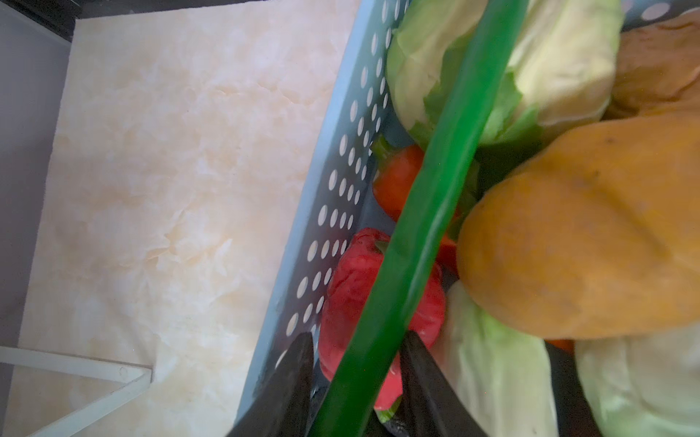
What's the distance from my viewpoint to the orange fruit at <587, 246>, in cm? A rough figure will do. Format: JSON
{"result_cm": 6}

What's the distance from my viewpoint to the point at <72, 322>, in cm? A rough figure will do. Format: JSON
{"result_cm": 21}

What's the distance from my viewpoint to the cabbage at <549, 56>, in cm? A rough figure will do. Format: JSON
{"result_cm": 8}

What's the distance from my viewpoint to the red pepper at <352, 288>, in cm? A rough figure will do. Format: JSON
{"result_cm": 11}

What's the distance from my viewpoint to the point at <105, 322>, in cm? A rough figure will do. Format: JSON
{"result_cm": 20}

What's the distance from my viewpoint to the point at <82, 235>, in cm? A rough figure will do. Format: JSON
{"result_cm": 21}

